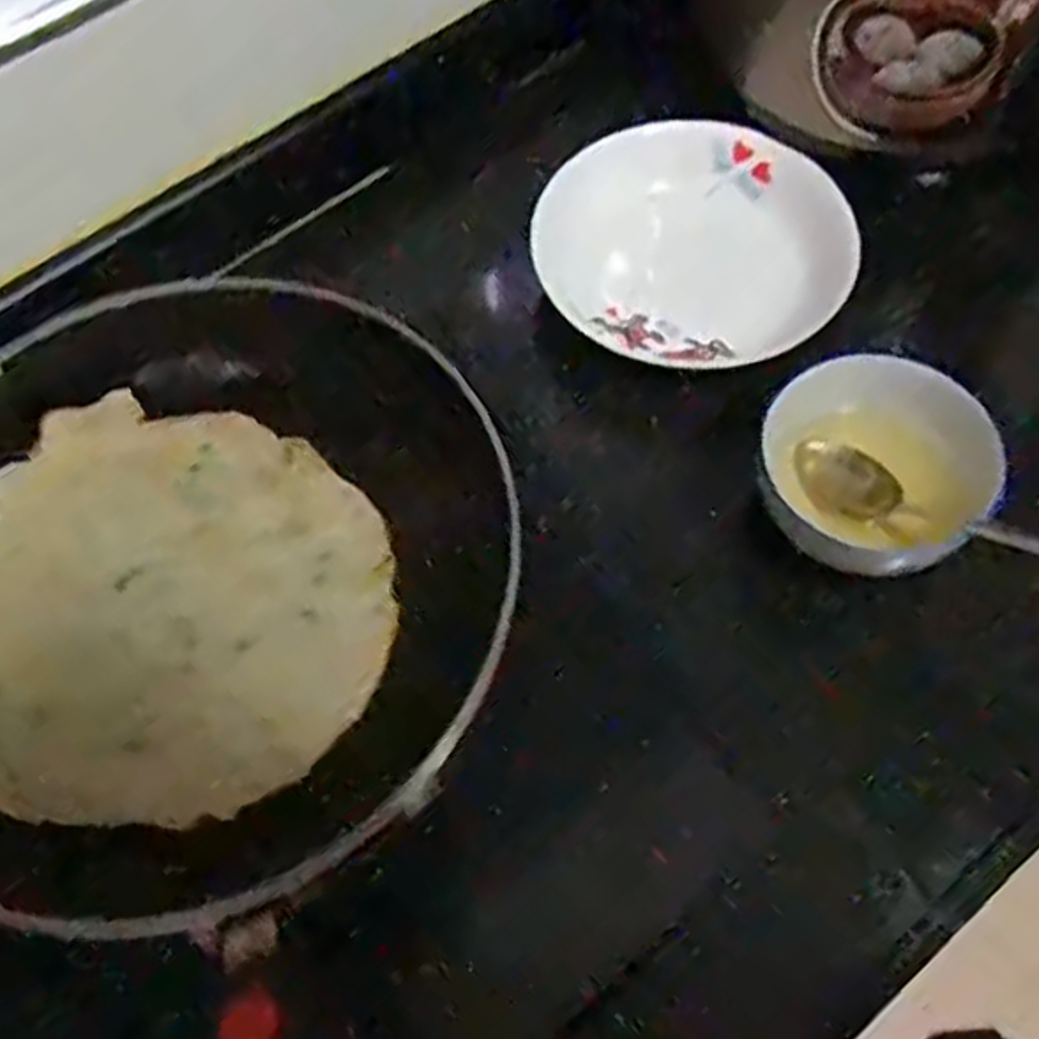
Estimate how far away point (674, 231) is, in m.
0.658
